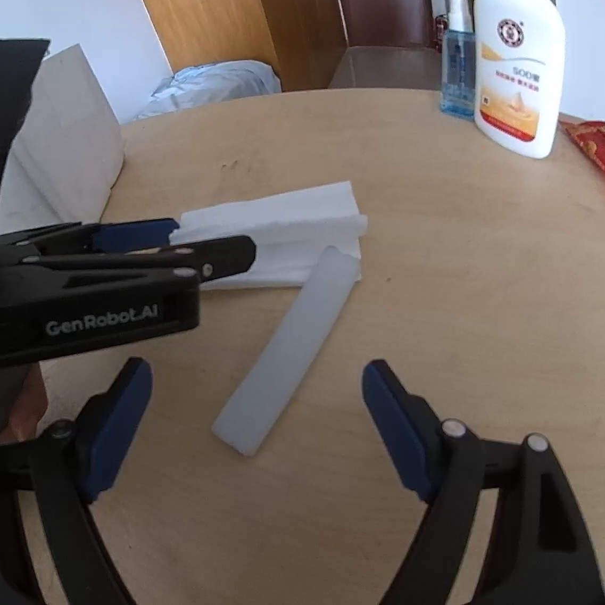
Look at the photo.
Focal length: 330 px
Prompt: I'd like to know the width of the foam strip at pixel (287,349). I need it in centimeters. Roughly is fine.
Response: 2 centimeters

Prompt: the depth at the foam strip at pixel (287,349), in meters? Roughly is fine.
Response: 0.14 meters

